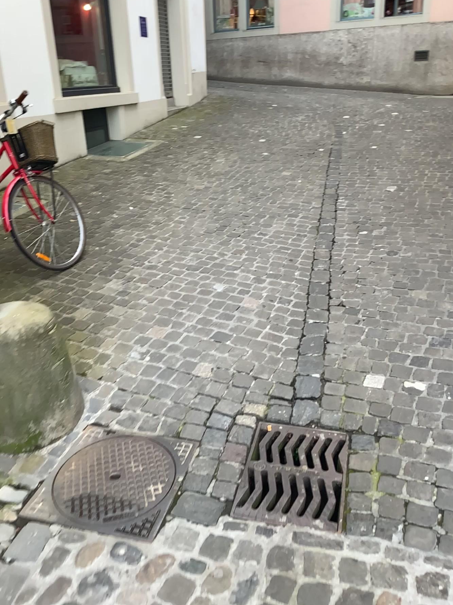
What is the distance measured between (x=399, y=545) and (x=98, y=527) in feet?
3.30

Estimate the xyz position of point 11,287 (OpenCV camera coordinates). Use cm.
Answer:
(-137, -9, 345)

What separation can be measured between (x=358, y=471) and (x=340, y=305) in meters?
1.34

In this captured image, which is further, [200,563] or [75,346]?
[75,346]

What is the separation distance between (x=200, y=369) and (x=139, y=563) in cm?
110

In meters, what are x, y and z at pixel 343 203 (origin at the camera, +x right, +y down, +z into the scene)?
(1.06, -0.89, 4.87)

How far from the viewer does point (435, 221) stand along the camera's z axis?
435 centimetres

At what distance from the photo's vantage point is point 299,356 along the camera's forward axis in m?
2.80

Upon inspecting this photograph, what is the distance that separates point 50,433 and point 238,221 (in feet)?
8.86

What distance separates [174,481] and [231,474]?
0.71 feet

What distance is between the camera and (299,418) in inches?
93.6

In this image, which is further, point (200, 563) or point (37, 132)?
point (37, 132)

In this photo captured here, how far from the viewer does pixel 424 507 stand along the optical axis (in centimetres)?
187

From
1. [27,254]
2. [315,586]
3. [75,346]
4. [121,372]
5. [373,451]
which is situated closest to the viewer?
[315,586]

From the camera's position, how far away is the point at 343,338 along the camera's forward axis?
2919 mm

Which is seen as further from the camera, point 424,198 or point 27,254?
point 424,198

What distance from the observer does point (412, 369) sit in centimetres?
260

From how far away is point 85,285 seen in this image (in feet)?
11.5

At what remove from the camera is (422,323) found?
2959mm

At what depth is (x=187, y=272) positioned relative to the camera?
3.67 metres

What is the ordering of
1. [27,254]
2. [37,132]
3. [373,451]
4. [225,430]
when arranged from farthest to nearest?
1. [27,254]
2. [37,132]
3. [225,430]
4. [373,451]

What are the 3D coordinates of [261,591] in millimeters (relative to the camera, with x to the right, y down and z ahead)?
(106, 866, 1636)

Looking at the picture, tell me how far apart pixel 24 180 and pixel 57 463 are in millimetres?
2104
